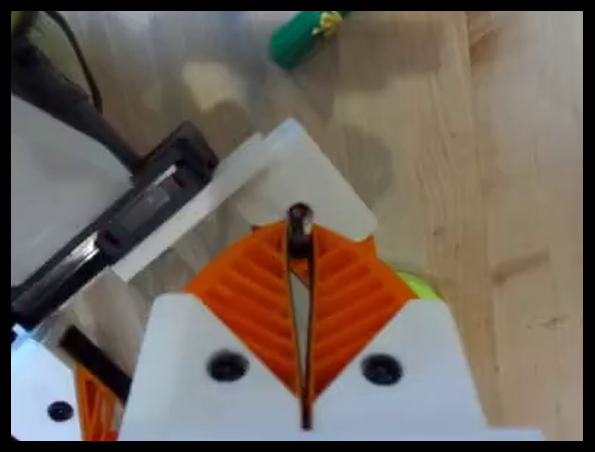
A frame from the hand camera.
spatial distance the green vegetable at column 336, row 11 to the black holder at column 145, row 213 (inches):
8.1
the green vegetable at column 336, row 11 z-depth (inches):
13.1
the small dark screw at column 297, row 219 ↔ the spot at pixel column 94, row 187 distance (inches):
2.9
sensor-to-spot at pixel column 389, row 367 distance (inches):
5.7
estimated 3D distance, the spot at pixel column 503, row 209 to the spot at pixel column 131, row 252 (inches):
12.0
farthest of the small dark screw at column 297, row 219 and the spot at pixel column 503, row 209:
spot at pixel column 503, row 209
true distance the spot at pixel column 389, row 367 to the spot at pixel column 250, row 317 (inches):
1.7
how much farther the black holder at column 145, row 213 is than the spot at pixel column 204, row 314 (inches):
1.4
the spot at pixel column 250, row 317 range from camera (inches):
6.4
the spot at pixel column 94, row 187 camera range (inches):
7.0
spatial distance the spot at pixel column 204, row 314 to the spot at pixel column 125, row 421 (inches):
1.5
